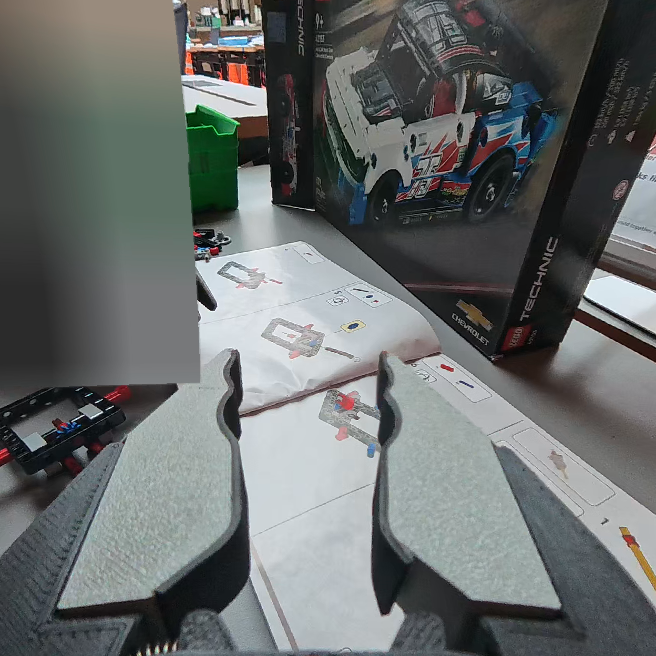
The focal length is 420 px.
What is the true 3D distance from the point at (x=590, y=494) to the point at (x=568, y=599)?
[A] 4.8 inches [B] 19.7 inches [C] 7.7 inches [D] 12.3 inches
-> C
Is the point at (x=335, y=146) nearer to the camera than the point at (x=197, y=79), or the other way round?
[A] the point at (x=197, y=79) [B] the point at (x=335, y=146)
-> B
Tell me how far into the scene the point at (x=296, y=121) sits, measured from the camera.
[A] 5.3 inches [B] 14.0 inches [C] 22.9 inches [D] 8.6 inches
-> C
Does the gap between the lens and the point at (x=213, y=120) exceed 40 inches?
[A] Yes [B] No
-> B
